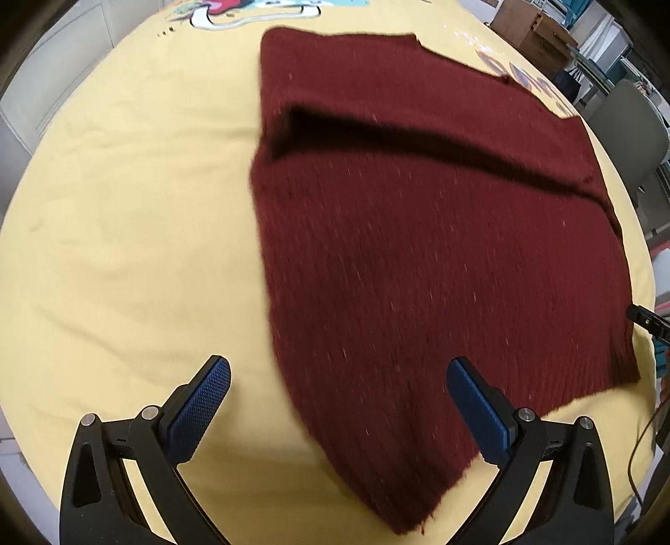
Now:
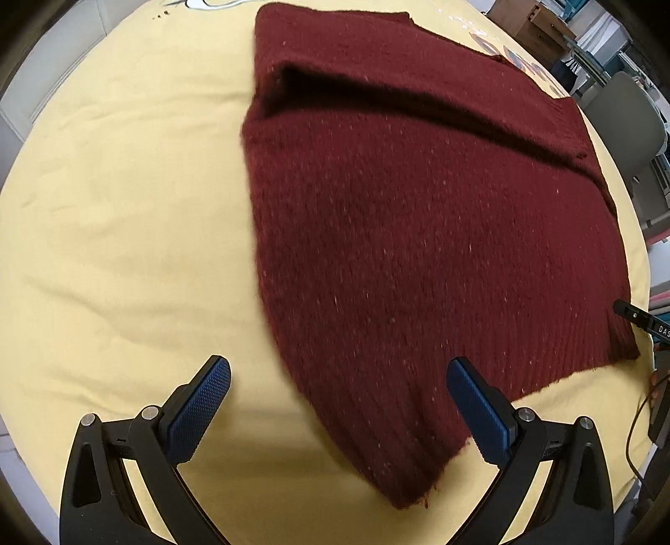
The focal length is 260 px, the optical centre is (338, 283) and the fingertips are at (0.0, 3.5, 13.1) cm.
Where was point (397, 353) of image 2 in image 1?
[401, 398]
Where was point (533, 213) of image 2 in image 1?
[538, 252]
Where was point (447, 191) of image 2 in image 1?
[454, 239]
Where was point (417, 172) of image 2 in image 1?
[426, 220]
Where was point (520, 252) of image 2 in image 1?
[524, 294]
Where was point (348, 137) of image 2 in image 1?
[357, 184]
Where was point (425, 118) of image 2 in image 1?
[433, 155]
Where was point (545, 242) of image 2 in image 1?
[549, 280]
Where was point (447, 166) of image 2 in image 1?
[454, 210]
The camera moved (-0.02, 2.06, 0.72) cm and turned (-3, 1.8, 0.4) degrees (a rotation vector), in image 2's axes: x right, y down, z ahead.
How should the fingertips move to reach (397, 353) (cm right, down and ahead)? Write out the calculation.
Match in image 1: (401, 398)
Lens distortion: too large to triangulate
Estimated depth ≈ 12.1 cm
Right of the camera ≈ 2.9 cm
Down from the camera ≈ 3.4 cm
Offset = (right, down, depth) - fingertips = (2.9, 3.4, 12.1) - (0.0, 3.5, 13.1) = (2.9, -0.1, -1.0) cm
Is that point where the fingertips would close? maybe
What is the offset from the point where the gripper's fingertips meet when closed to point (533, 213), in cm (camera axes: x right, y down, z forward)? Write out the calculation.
Match in image 1: (538, 252)
Lens distortion: too large to triangulate
Estimated depth ≈ 15.9 cm
Right of the camera ≈ 15.6 cm
Down from the camera ≈ -5.6 cm
Offset = (right, down, depth) - fingertips = (15.6, -5.6, 15.9) - (0.0, 3.5, 13.1) = (15.6, -9.1, 2.8) cm
Is that point where the fingertips would close? no
